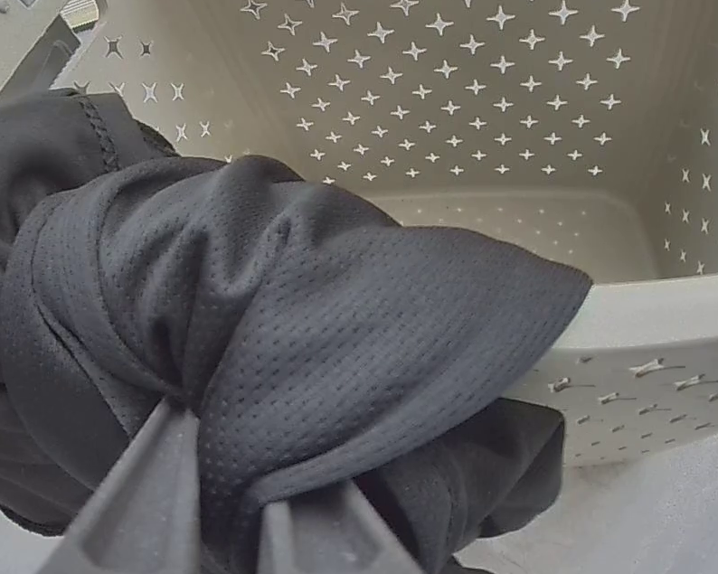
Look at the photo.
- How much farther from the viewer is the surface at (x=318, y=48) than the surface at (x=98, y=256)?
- approx. 22.2 centimetres
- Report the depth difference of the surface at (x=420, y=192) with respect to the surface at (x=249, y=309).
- approx. 36.8 centimetres
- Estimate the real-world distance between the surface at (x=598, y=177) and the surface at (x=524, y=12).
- approx. 17.8 centimetres
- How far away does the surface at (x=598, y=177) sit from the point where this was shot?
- approx. 39.2 centimetres
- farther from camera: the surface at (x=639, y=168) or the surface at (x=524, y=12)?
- the surface at (x=639, y=168)
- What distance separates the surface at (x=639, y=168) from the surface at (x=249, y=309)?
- approx. 38.6 centimetres
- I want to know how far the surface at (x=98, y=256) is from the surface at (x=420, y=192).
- approx. 39.0 centimetres
